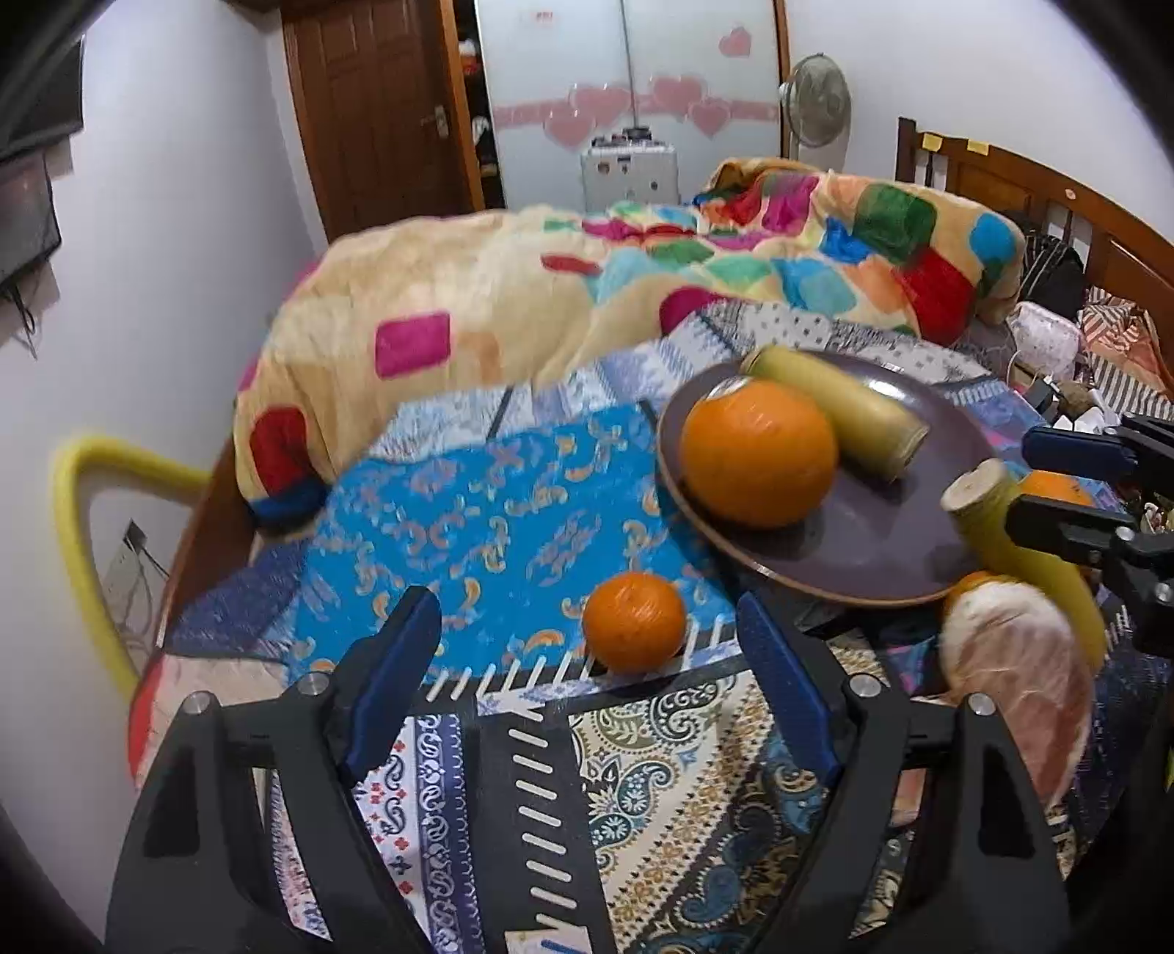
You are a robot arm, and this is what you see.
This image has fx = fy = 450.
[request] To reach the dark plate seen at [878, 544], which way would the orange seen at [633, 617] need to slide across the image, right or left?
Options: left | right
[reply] right
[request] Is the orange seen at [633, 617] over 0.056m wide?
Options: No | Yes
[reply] No
